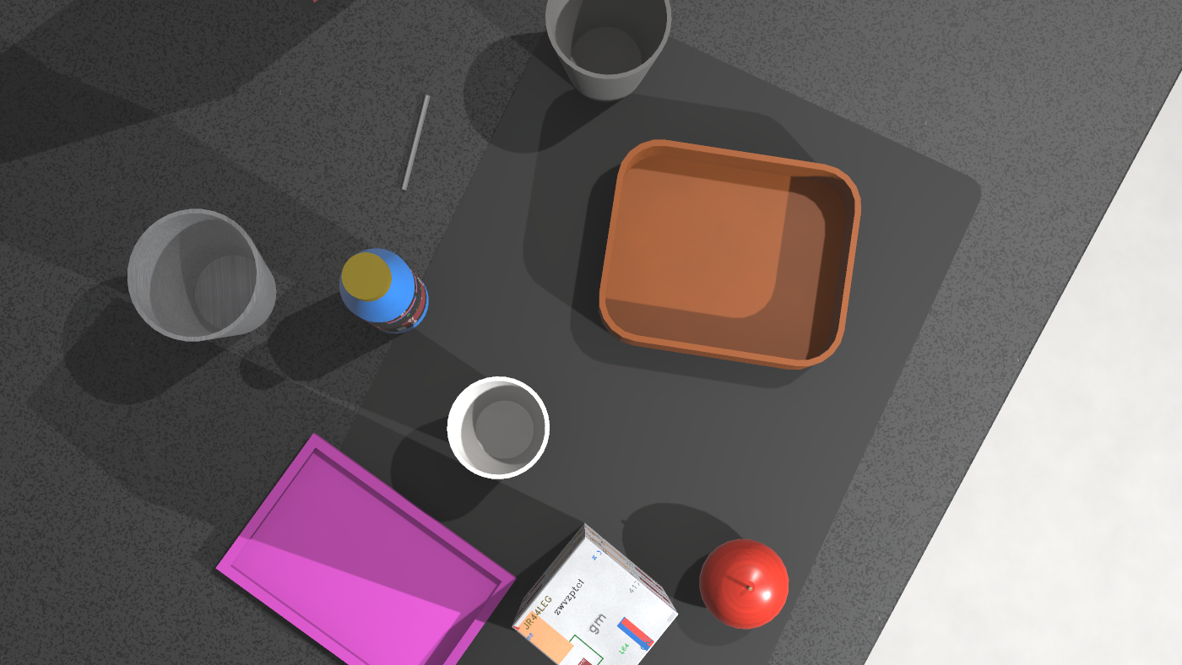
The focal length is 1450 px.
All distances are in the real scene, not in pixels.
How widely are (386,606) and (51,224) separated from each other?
1.230 ft

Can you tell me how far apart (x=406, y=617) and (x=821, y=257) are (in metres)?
0.400

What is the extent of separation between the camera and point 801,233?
3.504ft

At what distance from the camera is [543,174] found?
1074 millimetres

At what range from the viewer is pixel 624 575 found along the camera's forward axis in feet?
2.855

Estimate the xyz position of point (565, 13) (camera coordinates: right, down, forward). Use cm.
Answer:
(-1.8, -22.4, 101.4)

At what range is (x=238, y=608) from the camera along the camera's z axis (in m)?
1.047

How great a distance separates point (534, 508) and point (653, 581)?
3.97 inches

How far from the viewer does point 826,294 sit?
106.4cm

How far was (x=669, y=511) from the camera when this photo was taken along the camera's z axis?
1.053 meters

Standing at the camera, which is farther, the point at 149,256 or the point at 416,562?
the point at 416,562

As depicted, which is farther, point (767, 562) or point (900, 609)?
point (900, 609)

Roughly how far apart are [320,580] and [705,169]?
0.411 meters

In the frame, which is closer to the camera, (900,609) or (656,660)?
(656,660)

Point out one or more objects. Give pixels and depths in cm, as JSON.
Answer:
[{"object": "box", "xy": [593, 607], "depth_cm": 86.9}, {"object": "bottle", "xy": [383, 290], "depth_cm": 91.6}]

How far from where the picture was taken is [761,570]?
3.266 feet

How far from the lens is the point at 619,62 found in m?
1.077

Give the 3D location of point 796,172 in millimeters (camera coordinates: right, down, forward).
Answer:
(150, -117, 1056)
